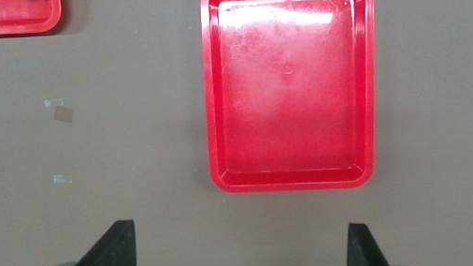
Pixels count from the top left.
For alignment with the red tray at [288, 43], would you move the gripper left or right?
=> That's right.
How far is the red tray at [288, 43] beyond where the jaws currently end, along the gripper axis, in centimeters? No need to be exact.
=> Estimated 43 centimeters.
